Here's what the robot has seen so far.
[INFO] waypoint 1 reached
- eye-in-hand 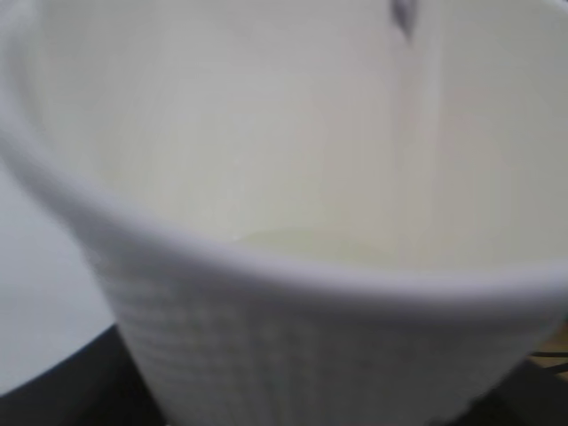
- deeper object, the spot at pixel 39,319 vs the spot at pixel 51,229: spot at pixel 51,229
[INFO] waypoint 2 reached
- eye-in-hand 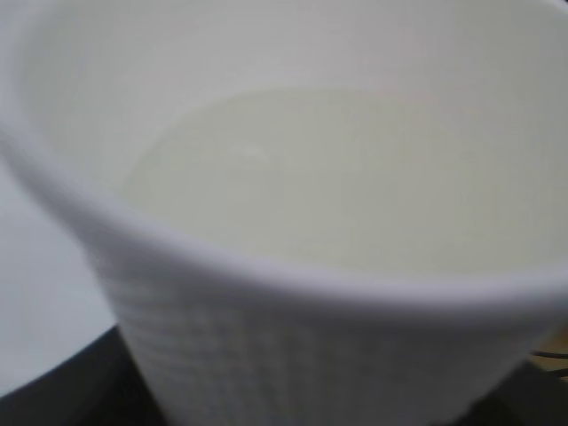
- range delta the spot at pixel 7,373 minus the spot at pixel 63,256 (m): -0.079
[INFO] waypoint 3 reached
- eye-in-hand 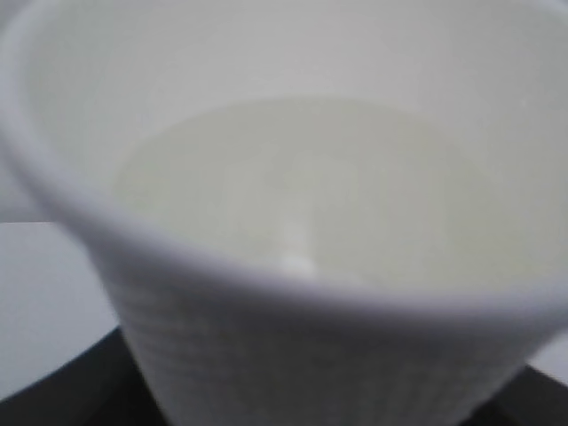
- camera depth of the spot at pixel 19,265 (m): 0.370
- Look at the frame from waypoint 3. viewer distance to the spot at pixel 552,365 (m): 0.291
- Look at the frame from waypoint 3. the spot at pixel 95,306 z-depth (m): 0.332
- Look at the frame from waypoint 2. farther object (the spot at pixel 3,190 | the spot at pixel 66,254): spot at pixel 3,190
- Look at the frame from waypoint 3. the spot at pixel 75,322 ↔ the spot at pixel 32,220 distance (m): 0.172
